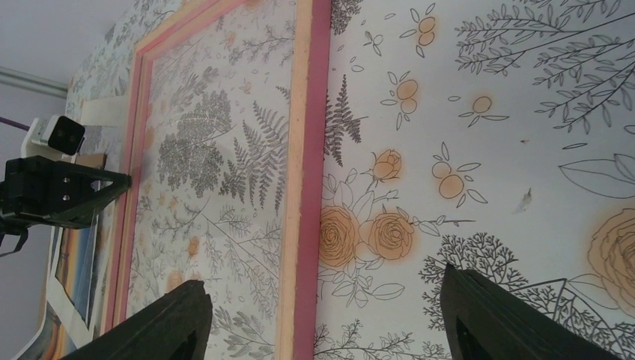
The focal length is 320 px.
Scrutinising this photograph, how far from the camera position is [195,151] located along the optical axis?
0.335 meters

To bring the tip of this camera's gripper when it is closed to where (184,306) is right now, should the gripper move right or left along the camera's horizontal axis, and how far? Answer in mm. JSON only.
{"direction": "left", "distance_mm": 36}

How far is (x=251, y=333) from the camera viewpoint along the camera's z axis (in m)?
0.246

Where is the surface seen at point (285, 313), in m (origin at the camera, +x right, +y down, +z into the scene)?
(-0.020, 0.081, 0.198)

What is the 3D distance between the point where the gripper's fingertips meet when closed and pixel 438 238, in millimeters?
89

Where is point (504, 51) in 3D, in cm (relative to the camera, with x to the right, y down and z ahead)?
(8.8, -6.3, 15.2)

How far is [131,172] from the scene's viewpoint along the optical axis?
42.8 cm

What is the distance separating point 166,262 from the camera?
13.73 inches

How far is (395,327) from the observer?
0.172m

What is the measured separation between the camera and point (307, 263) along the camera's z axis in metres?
0.204

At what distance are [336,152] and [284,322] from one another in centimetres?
11.1

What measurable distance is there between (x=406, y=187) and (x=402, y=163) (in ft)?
0.044

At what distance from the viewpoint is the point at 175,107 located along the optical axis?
37.6cm

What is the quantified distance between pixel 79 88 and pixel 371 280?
2.639 ft

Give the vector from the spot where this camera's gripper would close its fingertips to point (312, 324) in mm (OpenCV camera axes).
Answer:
(-6, 56, 110)

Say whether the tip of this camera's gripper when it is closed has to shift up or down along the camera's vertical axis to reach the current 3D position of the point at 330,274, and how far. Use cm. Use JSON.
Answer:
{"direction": "down", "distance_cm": 2.4}

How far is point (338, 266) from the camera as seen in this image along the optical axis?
0.659 feet

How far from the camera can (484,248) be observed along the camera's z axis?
0.486 ft

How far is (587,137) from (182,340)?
0.161 metres

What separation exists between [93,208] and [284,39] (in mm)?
302

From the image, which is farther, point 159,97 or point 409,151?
point 159,97

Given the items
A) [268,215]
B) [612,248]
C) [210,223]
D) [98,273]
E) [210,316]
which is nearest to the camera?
[210,316]

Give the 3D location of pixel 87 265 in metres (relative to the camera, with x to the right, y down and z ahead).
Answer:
(-0.373, 0.133, 0.514)

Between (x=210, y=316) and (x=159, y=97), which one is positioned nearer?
(x=210, y=316)

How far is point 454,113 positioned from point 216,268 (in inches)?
9.07

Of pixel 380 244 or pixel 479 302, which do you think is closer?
pixel 479 302

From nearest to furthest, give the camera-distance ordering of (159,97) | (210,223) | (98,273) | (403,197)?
(403,197)
(210,223)
(159,97)
(98,273)
